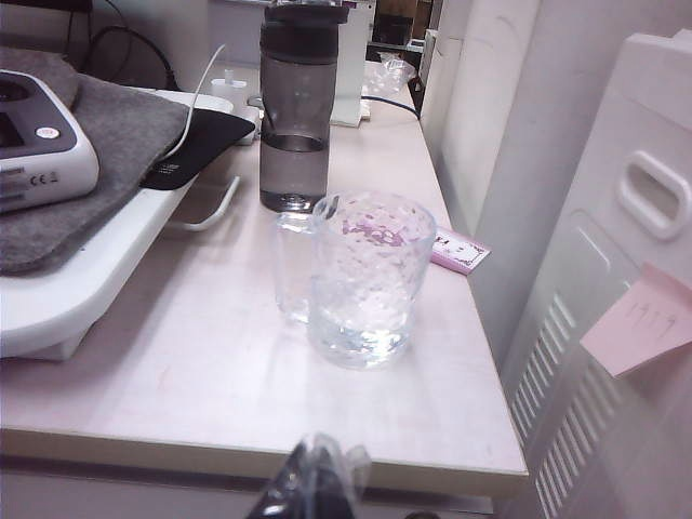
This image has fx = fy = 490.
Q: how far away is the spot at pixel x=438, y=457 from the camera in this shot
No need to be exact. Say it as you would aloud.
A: Twenty-eight centimetres.
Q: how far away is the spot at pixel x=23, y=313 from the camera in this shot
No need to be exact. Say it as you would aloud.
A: Twenty-five centimetres.
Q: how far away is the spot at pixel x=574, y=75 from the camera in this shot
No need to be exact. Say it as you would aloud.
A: Forty-five centimetres.
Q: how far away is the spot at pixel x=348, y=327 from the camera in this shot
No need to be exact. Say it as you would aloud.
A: Thirty-one centimetres.
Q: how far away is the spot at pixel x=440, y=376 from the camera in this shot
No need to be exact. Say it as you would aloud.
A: Thirty-three centimetres.
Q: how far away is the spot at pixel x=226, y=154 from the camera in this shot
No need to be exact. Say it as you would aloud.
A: Sixty-two centimetres.
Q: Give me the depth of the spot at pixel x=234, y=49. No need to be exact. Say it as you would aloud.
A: Seventy-one centimetres.
